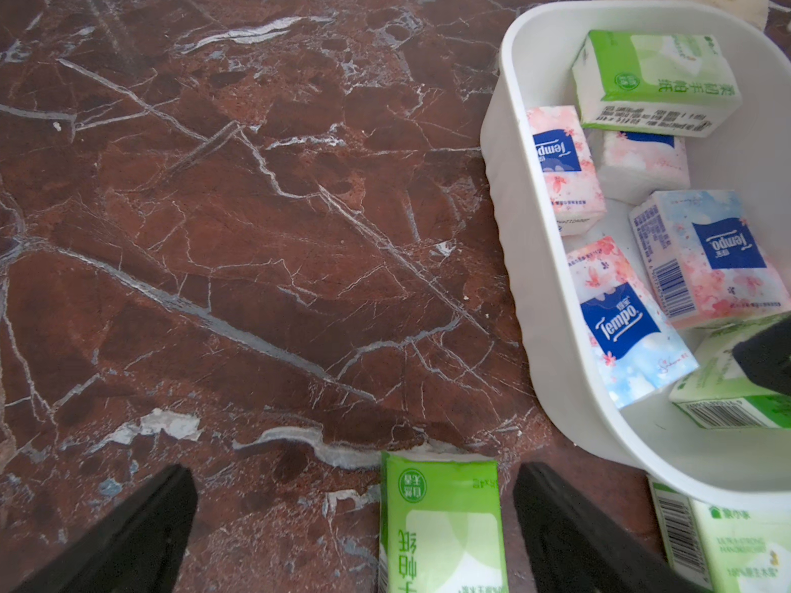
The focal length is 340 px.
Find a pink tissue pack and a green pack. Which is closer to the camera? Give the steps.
Pink tissue pack: pixel (565, 159), depth ≈ 20.1 cm
Green pack: pixel (716, 394), depth ≈ 16.3 cm
Depths: 16.3 < 20.1
Closer to the camera: green pack
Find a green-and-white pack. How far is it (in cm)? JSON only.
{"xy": [441, 533], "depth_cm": 14.0}
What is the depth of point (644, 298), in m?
0.175
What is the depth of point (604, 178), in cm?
21.4
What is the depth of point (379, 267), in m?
0.211
